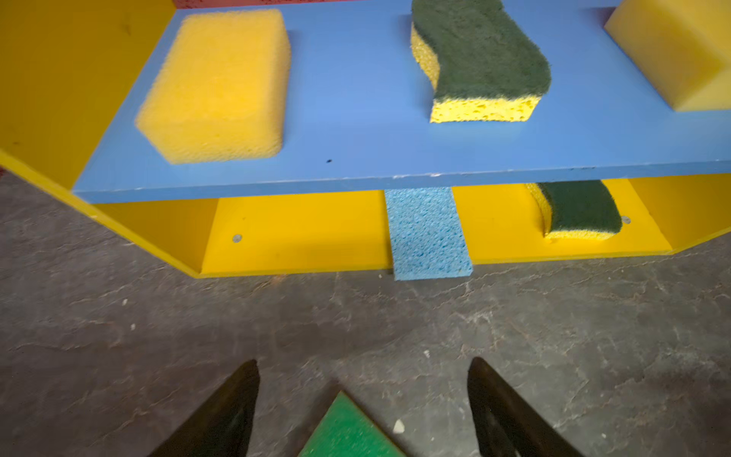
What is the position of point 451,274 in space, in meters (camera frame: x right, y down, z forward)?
(0.086, 0.044, 0.250)

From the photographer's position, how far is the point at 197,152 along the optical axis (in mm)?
149

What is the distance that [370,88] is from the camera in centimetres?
18.3

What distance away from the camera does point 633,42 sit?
187 mm

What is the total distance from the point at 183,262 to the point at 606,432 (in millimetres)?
387

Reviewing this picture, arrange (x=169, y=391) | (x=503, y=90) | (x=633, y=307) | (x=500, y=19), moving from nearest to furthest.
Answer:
(x=503, y=90) < (x=500, y=19) < (x=169, y=391) < (x=633, y=307)

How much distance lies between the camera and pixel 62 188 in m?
0.145

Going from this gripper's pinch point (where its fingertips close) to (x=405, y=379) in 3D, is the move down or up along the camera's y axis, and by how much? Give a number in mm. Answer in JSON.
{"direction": "down", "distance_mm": 76}

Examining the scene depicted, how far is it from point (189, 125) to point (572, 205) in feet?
1.086

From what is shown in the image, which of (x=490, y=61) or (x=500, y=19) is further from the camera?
(x=500, y=19)

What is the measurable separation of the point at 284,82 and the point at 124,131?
0.109 m

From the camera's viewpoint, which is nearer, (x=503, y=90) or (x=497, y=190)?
(x=503, y=90)

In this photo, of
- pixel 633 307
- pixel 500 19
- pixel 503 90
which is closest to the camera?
pixel 503 90

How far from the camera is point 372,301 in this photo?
0.259m

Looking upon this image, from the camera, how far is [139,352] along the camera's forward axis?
0.241 m

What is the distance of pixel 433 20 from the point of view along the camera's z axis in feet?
0.579

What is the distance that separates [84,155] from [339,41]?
191mm

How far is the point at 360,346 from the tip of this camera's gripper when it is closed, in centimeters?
15.4

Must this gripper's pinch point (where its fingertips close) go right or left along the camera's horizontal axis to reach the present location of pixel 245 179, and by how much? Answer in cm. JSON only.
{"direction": "left", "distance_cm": 6.9}

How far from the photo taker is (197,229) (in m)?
0.260

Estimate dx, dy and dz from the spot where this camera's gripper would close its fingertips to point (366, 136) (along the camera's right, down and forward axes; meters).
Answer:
(0.002, -0.104, 0.067)

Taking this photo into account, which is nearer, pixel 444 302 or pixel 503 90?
pixel 503 90

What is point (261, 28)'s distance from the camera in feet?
0.570

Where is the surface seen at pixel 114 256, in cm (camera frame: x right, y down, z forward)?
(-27.7, 3.1, 28.6)

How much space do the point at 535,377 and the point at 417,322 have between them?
0.108m

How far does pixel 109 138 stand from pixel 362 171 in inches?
6.59

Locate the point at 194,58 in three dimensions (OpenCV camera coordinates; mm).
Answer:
(-104, -98, 159)
